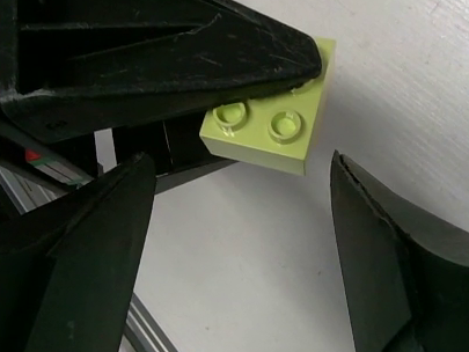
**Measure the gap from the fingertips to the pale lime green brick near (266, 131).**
Roughly 2.5 centimeters.

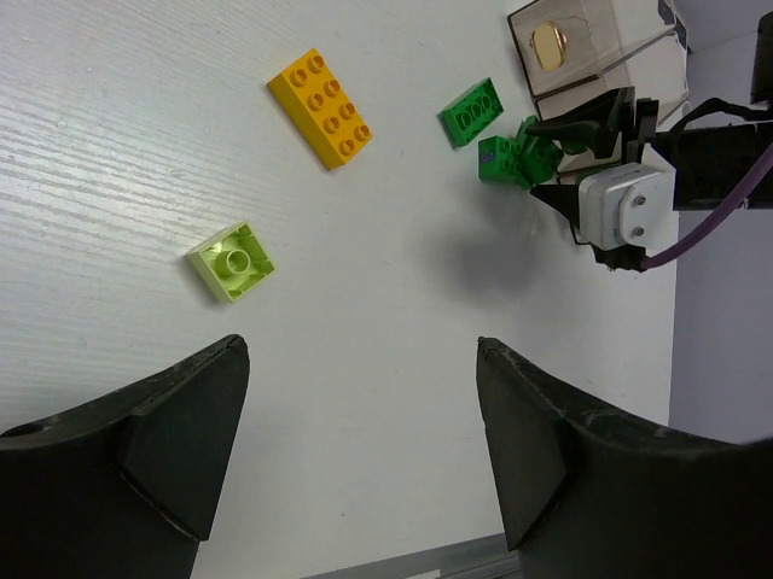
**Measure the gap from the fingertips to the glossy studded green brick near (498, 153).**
Roughly 29.4 centimeters.

